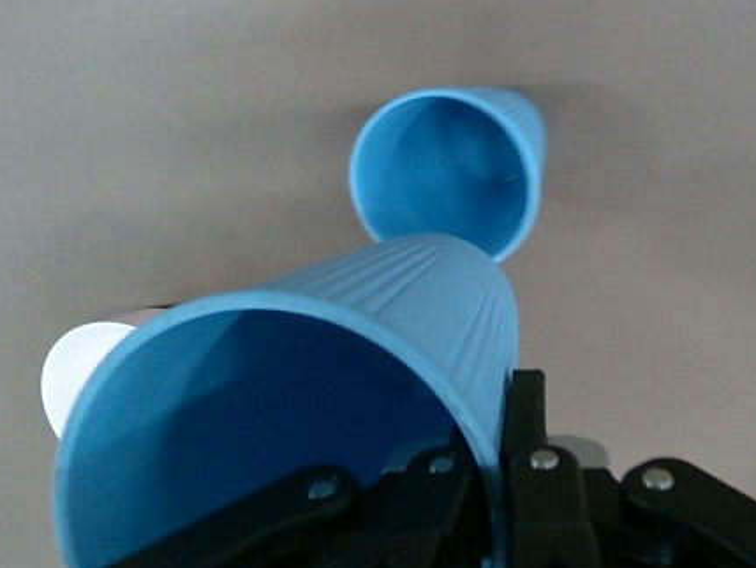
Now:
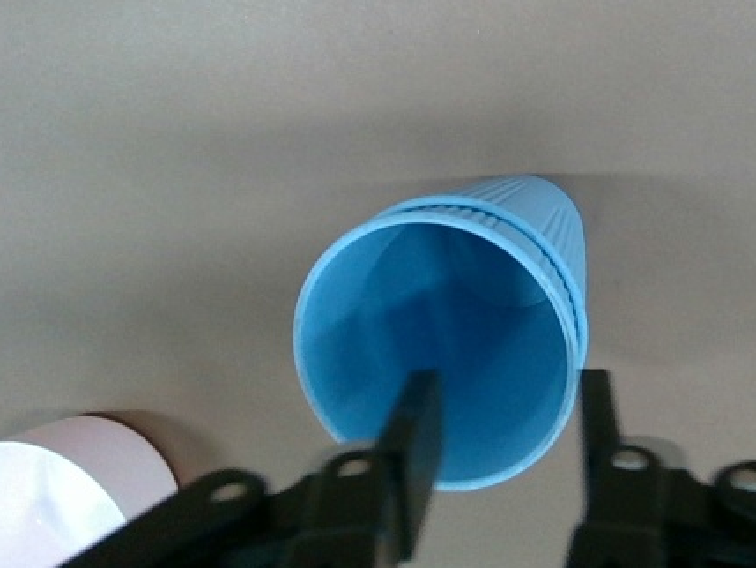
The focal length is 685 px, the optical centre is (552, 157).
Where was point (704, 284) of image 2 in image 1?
[639, 168]
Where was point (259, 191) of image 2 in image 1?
[282, 114]
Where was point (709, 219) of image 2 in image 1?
[640, 115]
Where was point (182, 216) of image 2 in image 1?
[220, 138]
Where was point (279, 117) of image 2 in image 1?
[294, 52]
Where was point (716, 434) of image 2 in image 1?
[656, 288]
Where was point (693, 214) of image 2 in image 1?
[627, 111]
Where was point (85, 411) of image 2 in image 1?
[151, 305]
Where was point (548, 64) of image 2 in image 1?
out of view
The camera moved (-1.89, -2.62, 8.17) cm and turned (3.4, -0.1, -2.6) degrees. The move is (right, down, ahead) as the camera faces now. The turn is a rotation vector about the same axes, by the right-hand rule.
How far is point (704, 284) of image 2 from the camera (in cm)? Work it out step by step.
Match in image 1: (639, 168)
Lens distortion: small
Without the rotation = (639, 168) rotated by (-3.4, 0.1, 2.6) degrees = (639, 213)
Parallax in y = 213 - 284 = -71 px
Pixels from centre = 213 - 157 = 56 px
Depth = (focal length * move down - pixels from centre * move ahead) / parallax = (685 * (-2.62) - 56 * 8.17) / (-71) = (-1794.7 - 457.52) / (-71) = -2252.22 / (-71) = 31.7 cm
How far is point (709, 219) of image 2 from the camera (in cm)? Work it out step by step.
Match in image 1: (640, 115)
Lens distortion: small
Without the rotation = (640, 115) rotated by (-3.4, 0.1, 2.6) degrees = (642, 160)
Parallax in x = 642 - 709 = -67 px
Pixels from centre = 642 - 552 = 90 px
Depth = (focal length * move right - pixels from centre * move ahead) / parallax = (685 * (-1.89) - 90 * 8.17) / (-67) = (-1294.65 - 735.3) / (-67) = -2029.95 / (-67) = 30.3 cm
